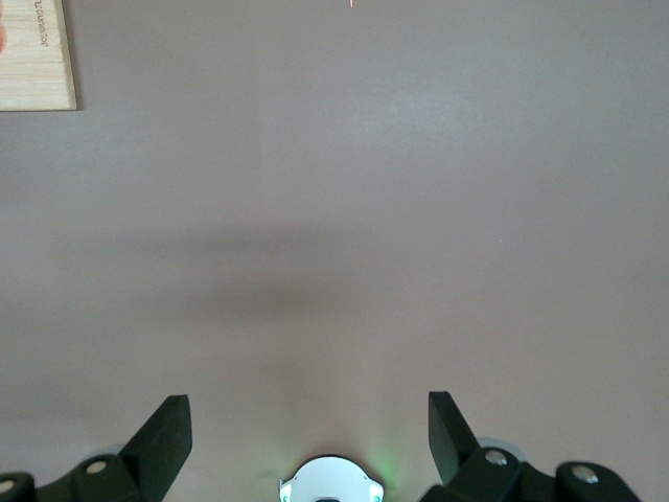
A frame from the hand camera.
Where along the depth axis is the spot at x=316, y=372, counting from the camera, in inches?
That's 27 in.
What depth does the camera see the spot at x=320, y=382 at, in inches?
I'd estimate 27 in.
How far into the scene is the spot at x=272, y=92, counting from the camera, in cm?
Roughly 59 cm.
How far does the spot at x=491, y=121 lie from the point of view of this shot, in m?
The spot at x=491, y=121 sits about 0.59 m away.
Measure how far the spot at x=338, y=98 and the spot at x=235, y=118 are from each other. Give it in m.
~0.15 m
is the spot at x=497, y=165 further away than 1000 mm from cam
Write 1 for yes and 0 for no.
0
